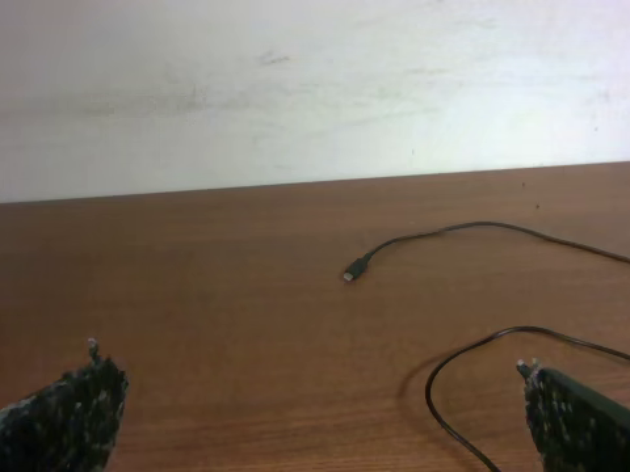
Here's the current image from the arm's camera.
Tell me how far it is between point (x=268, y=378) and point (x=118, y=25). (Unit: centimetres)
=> 47.2 cm.
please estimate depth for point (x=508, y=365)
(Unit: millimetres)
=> 306 mm.
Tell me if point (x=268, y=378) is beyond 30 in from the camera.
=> Nope.
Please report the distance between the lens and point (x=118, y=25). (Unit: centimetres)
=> 53.2 cm.
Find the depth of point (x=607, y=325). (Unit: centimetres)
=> 32.9 cm.
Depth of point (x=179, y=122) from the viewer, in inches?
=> 23.3 in.
